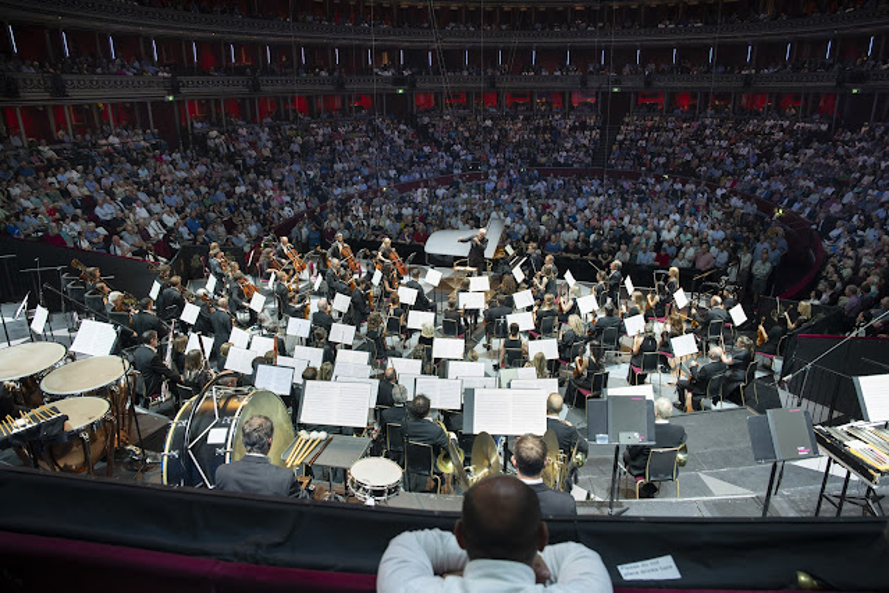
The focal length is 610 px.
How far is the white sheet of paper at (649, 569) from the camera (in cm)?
272.5
